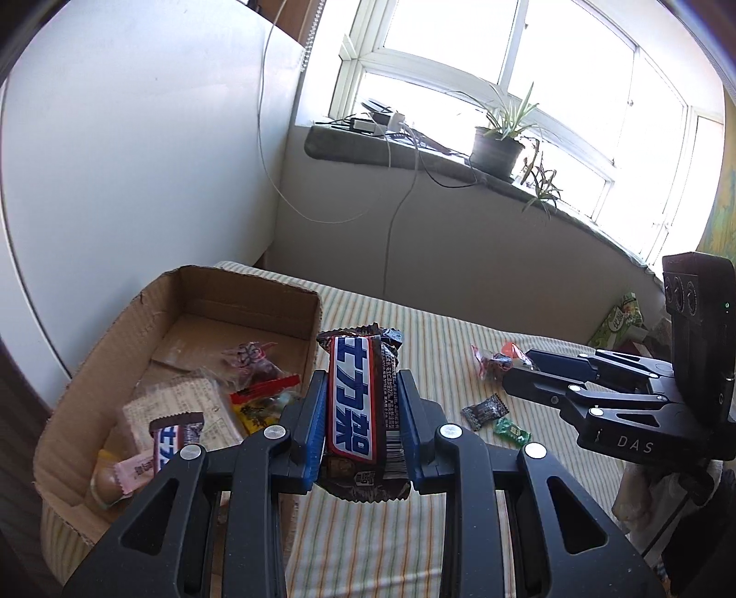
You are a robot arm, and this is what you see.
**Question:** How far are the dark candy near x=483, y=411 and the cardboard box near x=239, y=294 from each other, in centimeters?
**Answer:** Somewhere around 27.6 cm.

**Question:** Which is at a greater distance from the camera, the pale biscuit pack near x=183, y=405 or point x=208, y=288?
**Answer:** Point x=208, y=288 is further.

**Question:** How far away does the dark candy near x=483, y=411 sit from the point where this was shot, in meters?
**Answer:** Roughly 0.257 m from the viewpoint.

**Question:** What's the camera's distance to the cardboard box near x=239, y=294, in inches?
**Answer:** About 10.5 in from the camera.

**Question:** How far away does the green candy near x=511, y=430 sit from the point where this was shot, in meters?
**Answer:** The depth is 0.246 m.

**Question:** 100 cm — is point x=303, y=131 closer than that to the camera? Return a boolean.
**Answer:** True

